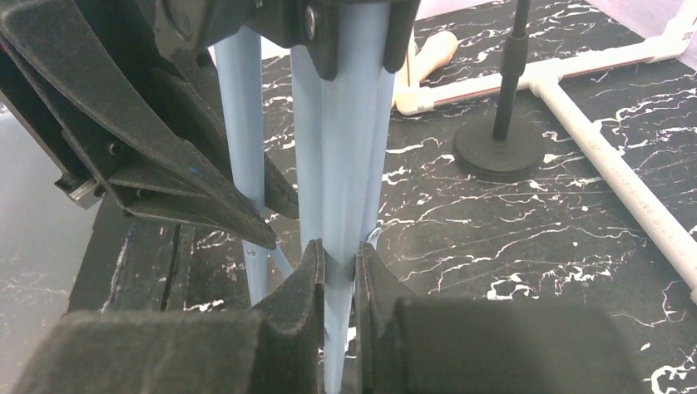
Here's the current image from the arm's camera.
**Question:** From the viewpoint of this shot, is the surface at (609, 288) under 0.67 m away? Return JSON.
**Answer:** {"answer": true}

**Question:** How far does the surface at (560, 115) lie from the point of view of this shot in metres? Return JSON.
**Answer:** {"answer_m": 0.454}

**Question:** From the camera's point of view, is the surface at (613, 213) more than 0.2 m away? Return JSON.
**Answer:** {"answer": true}

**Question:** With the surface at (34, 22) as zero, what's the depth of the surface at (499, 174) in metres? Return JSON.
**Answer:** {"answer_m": 0.313}

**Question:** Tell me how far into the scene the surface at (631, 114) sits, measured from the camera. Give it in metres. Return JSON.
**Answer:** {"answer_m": 0.457}

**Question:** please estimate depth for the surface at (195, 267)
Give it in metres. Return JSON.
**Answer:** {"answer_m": 0.422}

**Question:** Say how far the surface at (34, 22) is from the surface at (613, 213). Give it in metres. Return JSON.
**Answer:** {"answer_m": 0.462}

